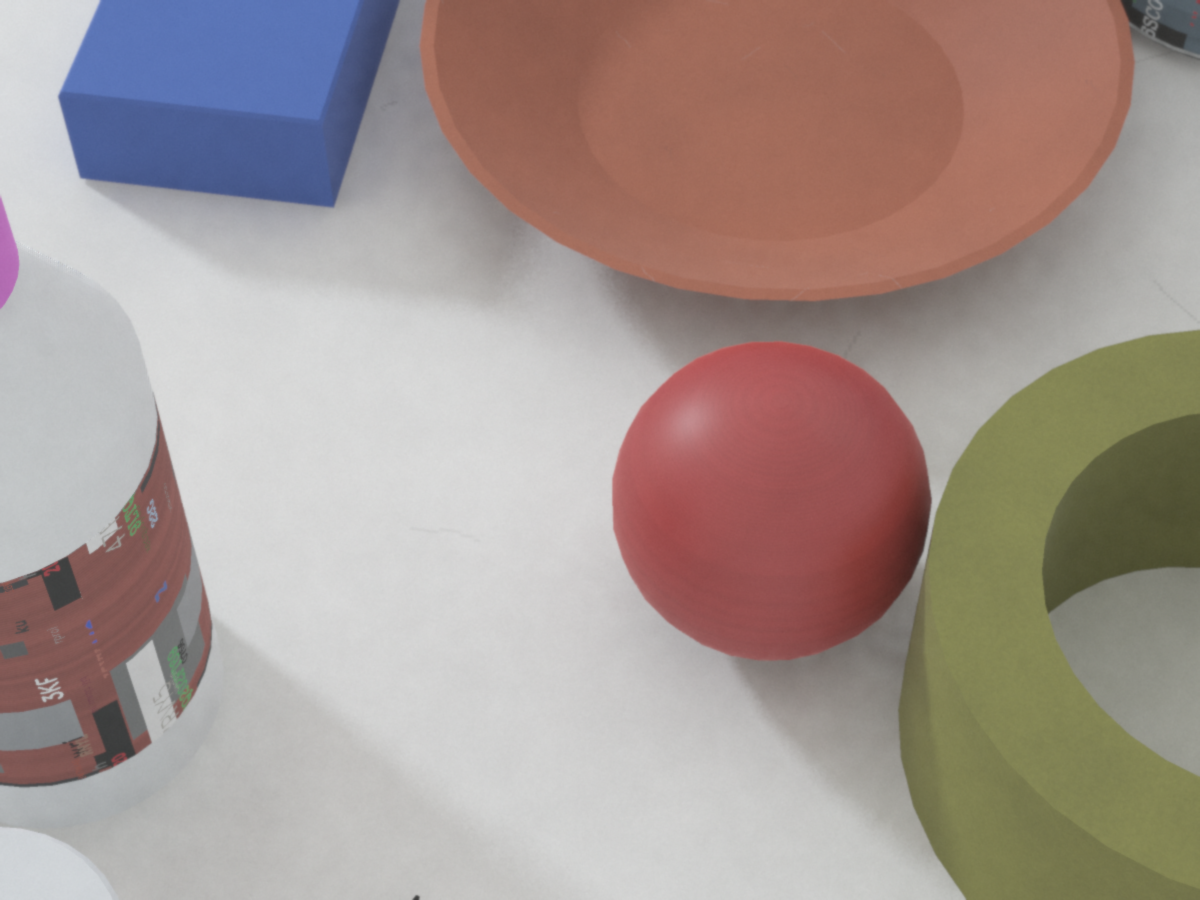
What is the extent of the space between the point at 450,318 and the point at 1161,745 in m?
0.166

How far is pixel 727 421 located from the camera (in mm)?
370

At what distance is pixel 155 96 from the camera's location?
1.506 ft

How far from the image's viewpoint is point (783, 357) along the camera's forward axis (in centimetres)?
37.9

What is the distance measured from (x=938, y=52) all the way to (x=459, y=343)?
13.4 centimetres

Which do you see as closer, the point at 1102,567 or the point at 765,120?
the point at 1102,567

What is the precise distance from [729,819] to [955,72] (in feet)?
0.634

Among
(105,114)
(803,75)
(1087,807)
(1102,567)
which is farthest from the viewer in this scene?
(803,75)

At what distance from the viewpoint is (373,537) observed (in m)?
0.423

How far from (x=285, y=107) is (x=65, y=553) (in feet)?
0.509

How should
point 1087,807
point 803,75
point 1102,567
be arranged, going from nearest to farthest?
point 1087,807, point 1102,567, point 803,75

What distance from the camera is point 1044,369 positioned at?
0.447 meters

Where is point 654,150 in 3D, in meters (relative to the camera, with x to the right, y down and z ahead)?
(0.012, -0.065, 0.480)

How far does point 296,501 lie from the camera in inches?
16.86

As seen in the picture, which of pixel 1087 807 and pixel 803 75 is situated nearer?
pixel 1087 807

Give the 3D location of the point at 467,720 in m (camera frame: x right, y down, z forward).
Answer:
(-0.024, 0.049, 0.398)

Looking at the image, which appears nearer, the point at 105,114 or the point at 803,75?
the point at 105,114

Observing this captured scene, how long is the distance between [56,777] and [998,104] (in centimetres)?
24.8

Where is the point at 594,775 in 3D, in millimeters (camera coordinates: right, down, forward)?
(-1, 58, 391)

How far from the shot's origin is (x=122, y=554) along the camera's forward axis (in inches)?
13.41

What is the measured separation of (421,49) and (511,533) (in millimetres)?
114

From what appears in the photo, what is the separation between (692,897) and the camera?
1.237 ft

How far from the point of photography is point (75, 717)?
360 mm
